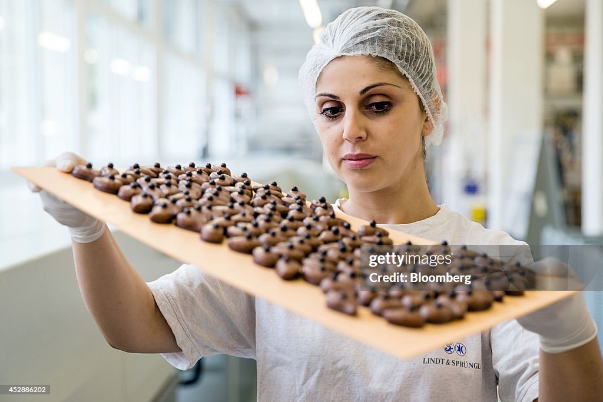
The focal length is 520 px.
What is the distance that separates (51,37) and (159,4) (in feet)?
9.63

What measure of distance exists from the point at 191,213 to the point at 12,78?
3453mm

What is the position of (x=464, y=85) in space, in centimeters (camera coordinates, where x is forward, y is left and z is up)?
(819, -259, 184)

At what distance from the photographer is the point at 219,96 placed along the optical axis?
36.9 feet

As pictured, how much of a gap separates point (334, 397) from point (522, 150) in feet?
17.1

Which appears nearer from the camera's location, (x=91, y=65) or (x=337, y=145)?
(x=337, y=145)

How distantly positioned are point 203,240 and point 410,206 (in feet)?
2.28

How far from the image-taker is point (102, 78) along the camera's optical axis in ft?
18.0

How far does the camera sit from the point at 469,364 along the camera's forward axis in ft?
3.96

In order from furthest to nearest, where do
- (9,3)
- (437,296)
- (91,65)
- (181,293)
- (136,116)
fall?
(136,116) → (91,65) → (9,3) → (181,293) → (437,296)

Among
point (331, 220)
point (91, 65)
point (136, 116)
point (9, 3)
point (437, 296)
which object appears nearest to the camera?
point (437, 296)

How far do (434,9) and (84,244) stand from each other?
39.1ft

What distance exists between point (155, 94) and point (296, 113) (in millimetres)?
8051

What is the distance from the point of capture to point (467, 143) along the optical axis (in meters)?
7.36

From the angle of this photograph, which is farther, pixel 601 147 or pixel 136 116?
pixel 136 116

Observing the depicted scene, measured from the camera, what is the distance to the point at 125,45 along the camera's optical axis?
621 centimetres

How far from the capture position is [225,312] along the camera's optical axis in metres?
1.32

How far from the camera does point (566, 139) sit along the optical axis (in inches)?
342

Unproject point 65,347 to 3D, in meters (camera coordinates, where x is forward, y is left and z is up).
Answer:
(1.36, 0.62, -0.39)

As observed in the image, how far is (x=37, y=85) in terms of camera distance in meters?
3.90

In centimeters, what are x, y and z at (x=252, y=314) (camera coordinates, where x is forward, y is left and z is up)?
(138, 13, -30)

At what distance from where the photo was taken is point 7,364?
45.8 inches
